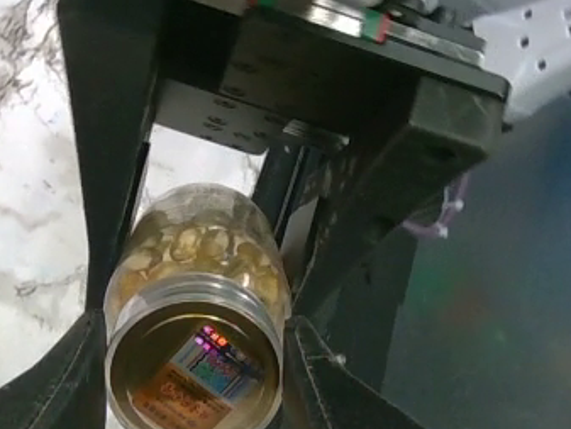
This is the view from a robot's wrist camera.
[request] Distance from the end of the fingers to the pill bottle, please.
[reply] 0.014 m
